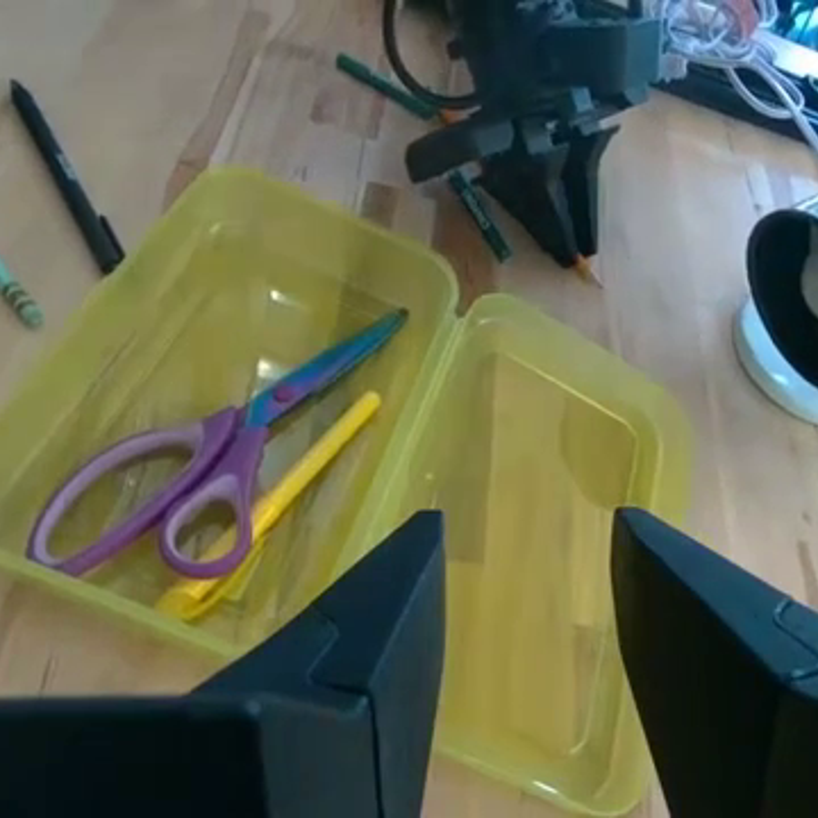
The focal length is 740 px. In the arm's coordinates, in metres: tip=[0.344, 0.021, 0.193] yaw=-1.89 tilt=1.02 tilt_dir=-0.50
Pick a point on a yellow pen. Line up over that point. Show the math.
Yellow pen: at (282, 491)
Spot straight below the gripper: (332, 777)
Offset right in the picture ≈ -0.034 m
Offset up in the picture ≈ 0.106 m
Picture right, in the arm's axes = (cos(yaw), sin(yaw)) = (cos(-1.89), sin(-1.89)) = (-0.314, -0.949)
Picture up, in the arm's axes = (-sin(yaw), cos(yaw)) = (0.949, -0.314)
Move = offset right × picture right + offset up × picture up = -0.034 × (-0.314, -0.949) + 0.106 × (0.949, -0.314) = (0.111, -0.001) m
New position = tip + move = (0.344, 0.021) + (0.111, -0.001) = (0.455, 0.020) m
Length of the move = √(0.111² + (-0.001)²) = 0.111 m
Lined up before the move (within 0.02 m)? 0.111 ≥ 0.02, so no
